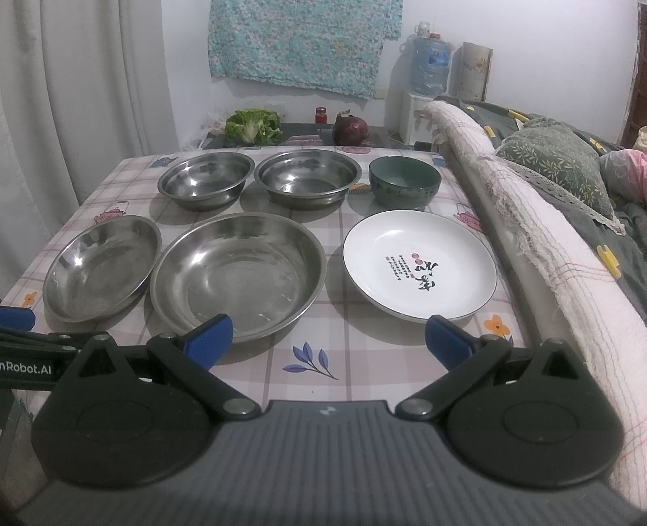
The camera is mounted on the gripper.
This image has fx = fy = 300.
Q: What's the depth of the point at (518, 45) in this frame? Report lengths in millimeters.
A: It's 1509mm away.
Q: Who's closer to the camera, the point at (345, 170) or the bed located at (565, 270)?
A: Pretty sure it's the bed located at (565, 270).
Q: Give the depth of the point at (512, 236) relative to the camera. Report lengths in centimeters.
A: Depth: 38.9cm.
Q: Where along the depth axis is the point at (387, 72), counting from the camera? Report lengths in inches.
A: Close to 74.1in.
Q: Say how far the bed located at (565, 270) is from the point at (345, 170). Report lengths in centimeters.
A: Estimated: 36.5cm.
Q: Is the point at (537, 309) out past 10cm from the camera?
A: Yes
